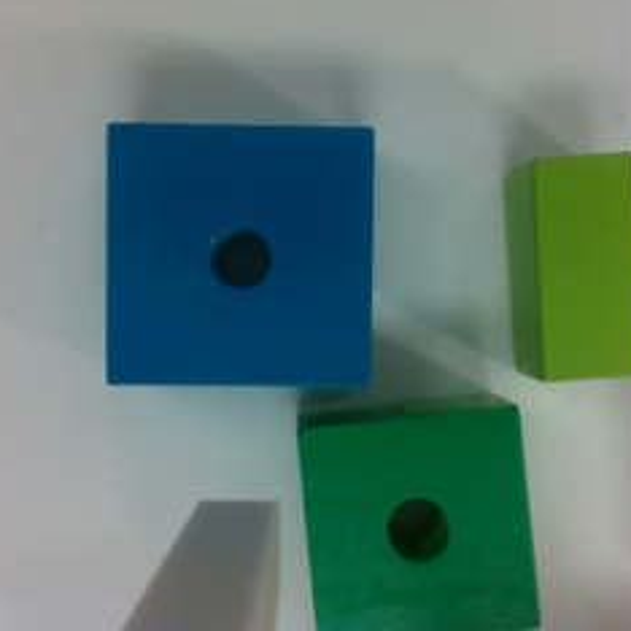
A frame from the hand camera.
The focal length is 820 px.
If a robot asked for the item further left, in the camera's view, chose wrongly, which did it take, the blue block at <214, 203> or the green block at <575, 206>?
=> the green block
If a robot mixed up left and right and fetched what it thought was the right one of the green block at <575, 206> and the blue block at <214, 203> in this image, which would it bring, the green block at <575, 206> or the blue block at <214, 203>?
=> the blue block
